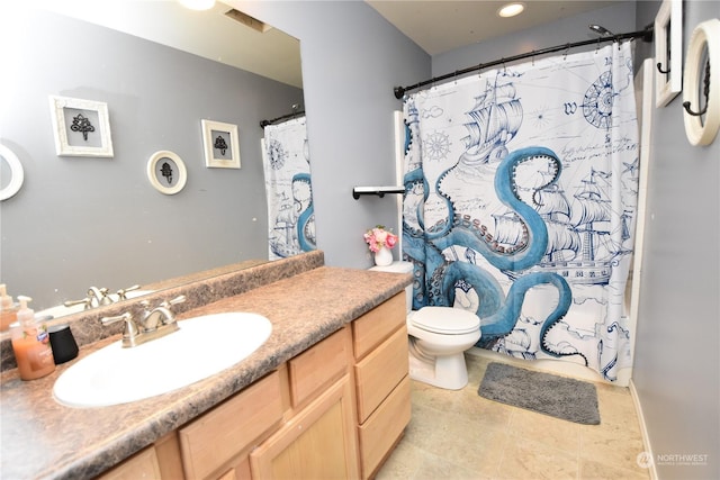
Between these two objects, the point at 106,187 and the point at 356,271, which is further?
the point at 356,271

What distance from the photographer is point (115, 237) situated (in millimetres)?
1027

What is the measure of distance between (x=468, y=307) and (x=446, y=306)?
0.16 m

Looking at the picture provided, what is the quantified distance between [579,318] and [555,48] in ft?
5.07

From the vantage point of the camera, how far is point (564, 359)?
205 cm

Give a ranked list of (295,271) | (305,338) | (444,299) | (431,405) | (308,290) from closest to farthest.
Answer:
(305,338) → (308,290) → (295,271) → (431,405) → (444,299)

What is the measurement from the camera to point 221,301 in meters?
1.24

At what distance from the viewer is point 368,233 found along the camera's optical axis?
83.5 inches

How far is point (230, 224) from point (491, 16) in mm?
2207

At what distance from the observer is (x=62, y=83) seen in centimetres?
92

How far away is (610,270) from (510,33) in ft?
6.14

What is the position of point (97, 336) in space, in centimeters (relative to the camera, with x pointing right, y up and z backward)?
(-76, -28, -95)

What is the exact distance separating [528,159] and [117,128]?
2.01 metres

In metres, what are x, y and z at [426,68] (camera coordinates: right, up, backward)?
(0.57, 1.47, -2.81)

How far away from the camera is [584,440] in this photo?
1570 millimetres

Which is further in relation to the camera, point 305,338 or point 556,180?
point 556,180

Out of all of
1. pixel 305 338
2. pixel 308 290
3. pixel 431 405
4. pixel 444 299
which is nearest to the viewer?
pixel 305 338

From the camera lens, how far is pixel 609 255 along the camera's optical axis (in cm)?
183

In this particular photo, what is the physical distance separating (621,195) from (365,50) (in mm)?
1691

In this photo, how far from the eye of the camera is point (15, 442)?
0.55m

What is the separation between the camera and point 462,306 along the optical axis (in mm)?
2312

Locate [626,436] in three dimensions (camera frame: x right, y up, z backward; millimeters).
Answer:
(1275, -943, -1573)
